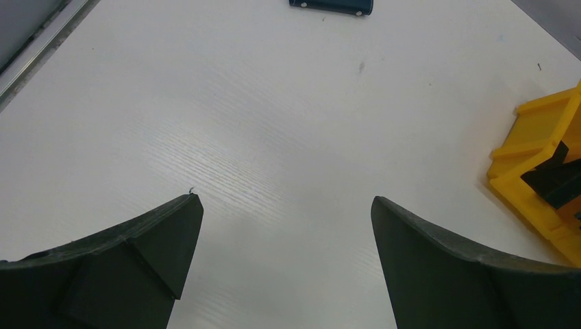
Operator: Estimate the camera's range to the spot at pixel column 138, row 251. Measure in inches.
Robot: About 3.6 in.
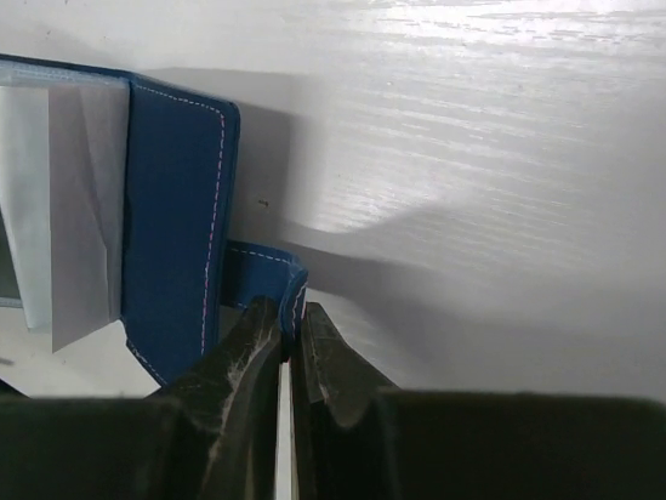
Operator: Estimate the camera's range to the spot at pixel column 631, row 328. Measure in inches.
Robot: About 5.0 in.
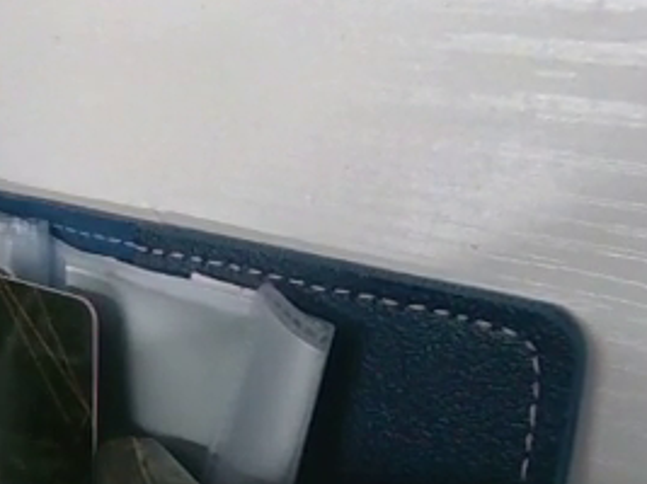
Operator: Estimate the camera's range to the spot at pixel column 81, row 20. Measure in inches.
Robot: About 5.7 in.
